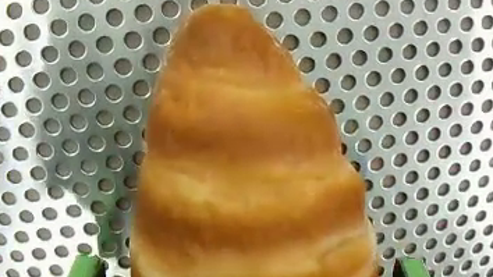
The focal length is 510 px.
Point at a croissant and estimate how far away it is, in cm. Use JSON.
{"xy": [255, 269], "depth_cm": 11.2}
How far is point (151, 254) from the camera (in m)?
0.119
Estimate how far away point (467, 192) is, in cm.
16.5
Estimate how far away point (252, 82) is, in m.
0.113
